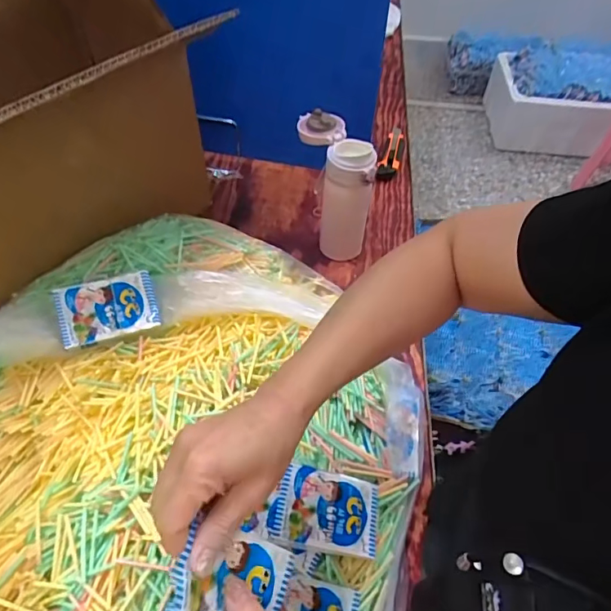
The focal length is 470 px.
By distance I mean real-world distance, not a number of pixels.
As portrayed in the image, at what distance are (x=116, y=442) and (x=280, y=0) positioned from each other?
20.39 inches

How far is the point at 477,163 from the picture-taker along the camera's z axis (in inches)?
77.04

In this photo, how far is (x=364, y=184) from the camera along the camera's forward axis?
618mm

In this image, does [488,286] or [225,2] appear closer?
[488,286]

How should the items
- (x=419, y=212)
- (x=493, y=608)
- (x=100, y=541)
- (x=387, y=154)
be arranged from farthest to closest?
(x=419, y=212)
(x=387, y=154)
(x=100, y=541)
(x=493, y=608)

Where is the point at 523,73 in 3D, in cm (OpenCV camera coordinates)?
(86.3, -92.1, 186.5)

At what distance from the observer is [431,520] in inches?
17.44

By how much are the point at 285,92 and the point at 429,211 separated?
3.594ft

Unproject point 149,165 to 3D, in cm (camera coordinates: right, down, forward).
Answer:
(-22.4, -20.0, 67.3)

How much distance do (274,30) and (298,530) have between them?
58.9cm

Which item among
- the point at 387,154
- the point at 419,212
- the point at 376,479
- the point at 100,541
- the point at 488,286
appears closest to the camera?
the point at 488,286

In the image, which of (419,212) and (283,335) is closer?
(283,335)

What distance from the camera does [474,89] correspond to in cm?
225.7

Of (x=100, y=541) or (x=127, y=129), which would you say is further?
(x=127, y=129)

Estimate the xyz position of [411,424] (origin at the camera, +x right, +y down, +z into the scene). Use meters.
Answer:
(0.121, 0.136, 0.539)

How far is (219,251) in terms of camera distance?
1.958ft

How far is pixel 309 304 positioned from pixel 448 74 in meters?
2.195

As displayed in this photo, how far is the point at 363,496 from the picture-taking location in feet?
1.555

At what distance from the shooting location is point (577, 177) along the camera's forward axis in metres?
1.763

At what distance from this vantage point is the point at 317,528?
1.440 feet

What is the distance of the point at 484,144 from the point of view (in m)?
2.065

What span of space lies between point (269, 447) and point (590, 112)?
6.856 feet

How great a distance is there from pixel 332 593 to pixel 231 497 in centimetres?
20.8
